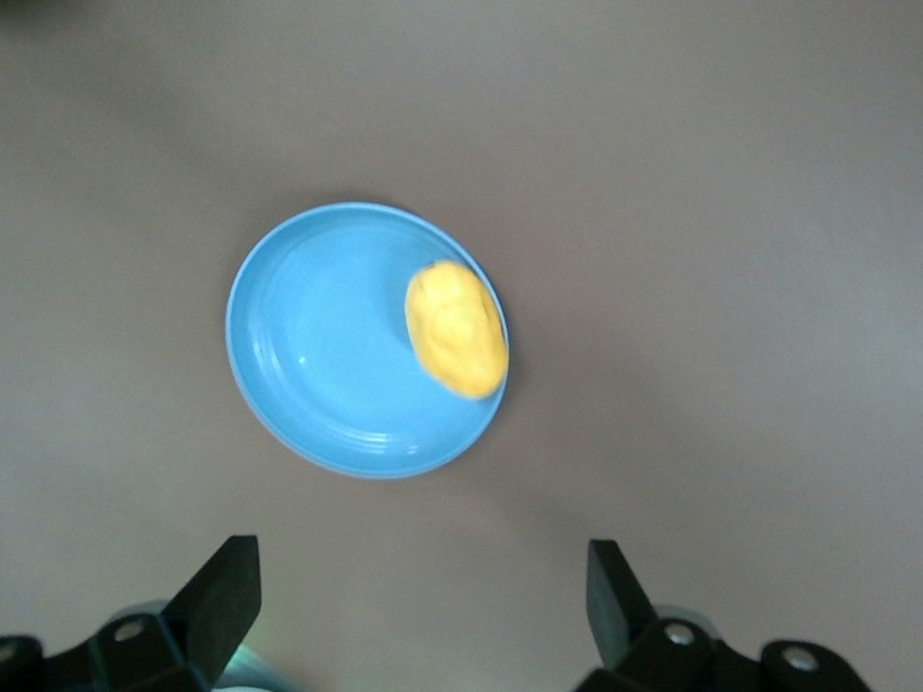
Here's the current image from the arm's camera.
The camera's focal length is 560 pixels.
[request] Could you work out the 3D offset from the gripper's fingertips to the potato? Three numbers please, in centimetres, along the camera axes: x forward, y left, z up.
[reply] (16.5, -0.7, 7.1)
